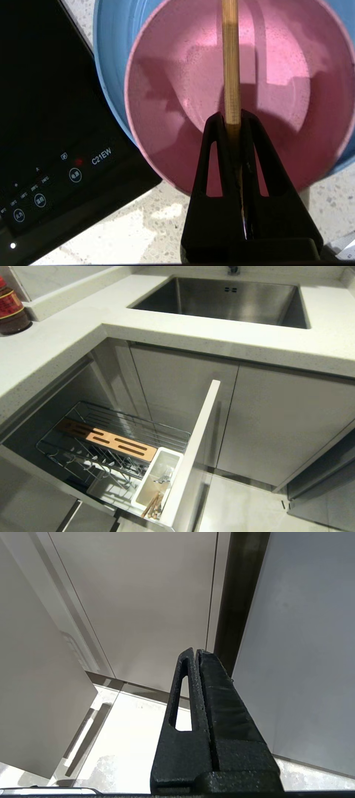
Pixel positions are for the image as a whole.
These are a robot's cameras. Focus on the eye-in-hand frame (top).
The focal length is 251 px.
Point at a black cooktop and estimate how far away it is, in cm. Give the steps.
Position in the image: (37, 105)
Opposite edges: (65, 8), (65, 241)
Size in the image = 241 - 8 = 233 px
Physical size ≈ 20.0 cm
Distance = focal length · physical size / size in the image = 251 · 20.0 / 233 = 21.5 cm
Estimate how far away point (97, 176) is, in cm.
20.4
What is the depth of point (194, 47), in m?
0.166
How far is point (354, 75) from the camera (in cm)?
10.6
